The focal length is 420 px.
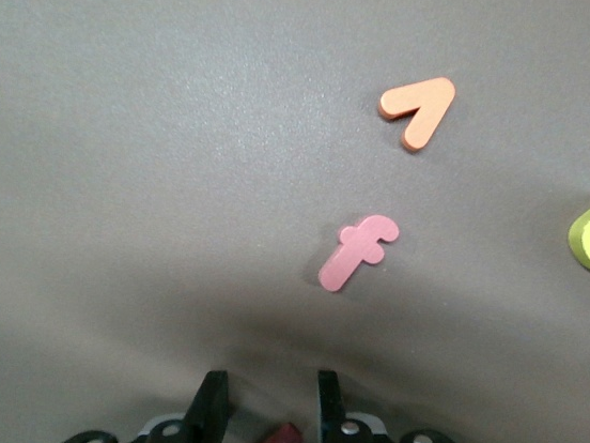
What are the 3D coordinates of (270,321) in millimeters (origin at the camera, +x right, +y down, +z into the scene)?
(-9, 37, 152)

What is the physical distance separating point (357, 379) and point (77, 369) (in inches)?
4.15

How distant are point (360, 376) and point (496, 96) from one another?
0.371 ft

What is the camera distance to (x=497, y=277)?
0.495 ft

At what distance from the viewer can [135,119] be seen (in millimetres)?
150

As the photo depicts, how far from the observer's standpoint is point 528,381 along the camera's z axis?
152 mm

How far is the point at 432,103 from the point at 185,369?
0.13 meters

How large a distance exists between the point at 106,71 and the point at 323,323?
4.74 inches

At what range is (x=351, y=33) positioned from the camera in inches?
5.88

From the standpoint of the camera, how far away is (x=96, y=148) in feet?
0.49

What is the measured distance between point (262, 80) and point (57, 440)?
15.5 centimetres

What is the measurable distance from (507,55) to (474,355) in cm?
11.0

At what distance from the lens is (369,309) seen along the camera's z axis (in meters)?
0.15

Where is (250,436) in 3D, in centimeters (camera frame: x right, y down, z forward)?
(-1.7, 8.1, 15.3)

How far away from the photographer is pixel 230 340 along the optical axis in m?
0.15

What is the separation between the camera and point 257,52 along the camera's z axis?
150 mm

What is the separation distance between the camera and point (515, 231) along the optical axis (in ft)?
0.49

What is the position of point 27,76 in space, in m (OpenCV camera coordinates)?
(-0.096, -0.052, 0.150)
